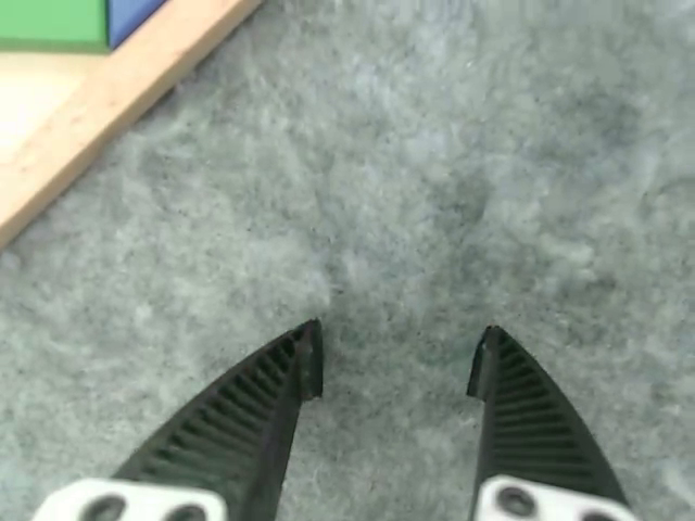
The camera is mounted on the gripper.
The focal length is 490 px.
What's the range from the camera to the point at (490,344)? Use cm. 11.6
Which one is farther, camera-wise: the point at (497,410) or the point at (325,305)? point at (325,305)
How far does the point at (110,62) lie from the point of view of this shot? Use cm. 10.5
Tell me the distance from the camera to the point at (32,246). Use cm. 11.6
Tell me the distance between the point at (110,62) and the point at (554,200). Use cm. 10.6
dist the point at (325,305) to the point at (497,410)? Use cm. 4.7
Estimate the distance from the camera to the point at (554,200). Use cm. 12.2
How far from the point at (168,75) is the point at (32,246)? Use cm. 5.2
